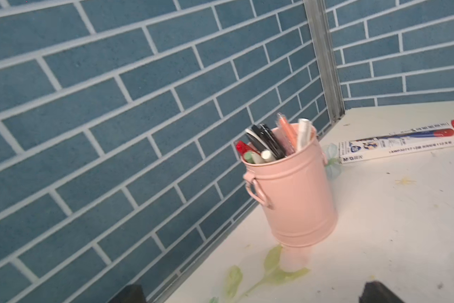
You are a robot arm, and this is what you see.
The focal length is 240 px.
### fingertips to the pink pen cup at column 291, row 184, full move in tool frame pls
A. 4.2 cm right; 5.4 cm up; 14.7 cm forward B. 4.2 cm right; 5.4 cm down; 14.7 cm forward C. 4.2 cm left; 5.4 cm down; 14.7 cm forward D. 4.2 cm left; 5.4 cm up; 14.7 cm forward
B. 4.2 cm right; 5.4 cm down; 14.7 cm forward

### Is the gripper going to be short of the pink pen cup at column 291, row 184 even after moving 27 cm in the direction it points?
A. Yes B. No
B. No

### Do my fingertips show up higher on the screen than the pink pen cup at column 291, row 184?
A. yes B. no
B. no

